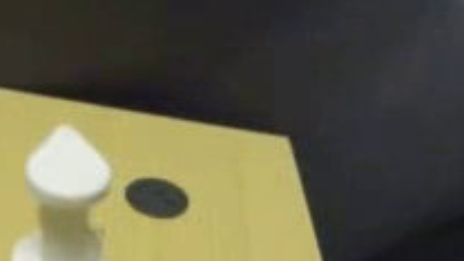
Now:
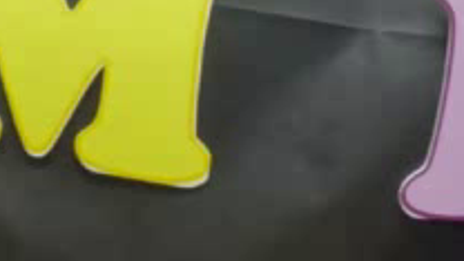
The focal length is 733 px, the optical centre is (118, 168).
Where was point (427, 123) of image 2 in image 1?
out of view
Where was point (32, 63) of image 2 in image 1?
out of view
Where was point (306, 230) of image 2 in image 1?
out of view
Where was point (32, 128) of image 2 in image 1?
out of view
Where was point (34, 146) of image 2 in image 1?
out of view
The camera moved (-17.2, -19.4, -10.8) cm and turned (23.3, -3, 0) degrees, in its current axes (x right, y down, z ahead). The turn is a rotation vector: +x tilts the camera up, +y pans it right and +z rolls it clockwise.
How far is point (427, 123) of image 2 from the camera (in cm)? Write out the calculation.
Same point in image 1: out of view, so can't triangulate
Depth ≈ 77.5 cm
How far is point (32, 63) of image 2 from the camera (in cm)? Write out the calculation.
Same point in image 1: out of view, so can't triangulate
Depth ≈ 85.7 cm
